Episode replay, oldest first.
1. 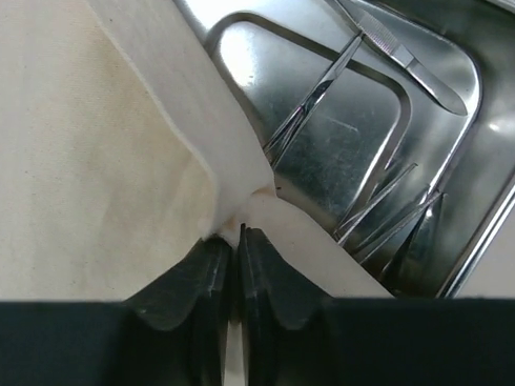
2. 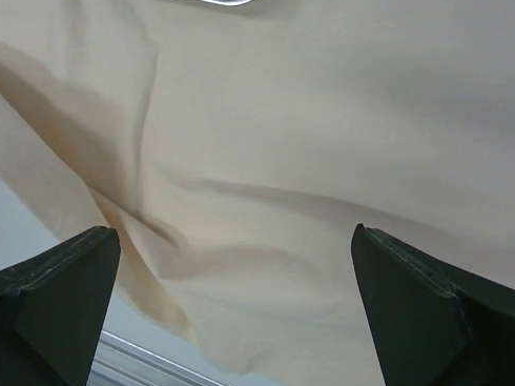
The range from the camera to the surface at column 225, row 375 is 0.41 m.
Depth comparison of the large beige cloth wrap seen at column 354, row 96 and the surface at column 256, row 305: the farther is the surface at column 256, row 305.
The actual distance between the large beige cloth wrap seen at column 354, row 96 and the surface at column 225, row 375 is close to 0.29 m.
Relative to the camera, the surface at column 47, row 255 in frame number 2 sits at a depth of 0.11 m.
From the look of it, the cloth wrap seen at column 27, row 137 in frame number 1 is 0.18 m from the camera.
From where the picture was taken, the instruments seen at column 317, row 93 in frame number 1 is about 0.19 m away.
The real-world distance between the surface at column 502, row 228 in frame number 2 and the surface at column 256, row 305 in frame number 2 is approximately 0.20 m.
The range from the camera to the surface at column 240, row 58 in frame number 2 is 0.31 m.
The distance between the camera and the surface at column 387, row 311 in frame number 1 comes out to 0.03 m.
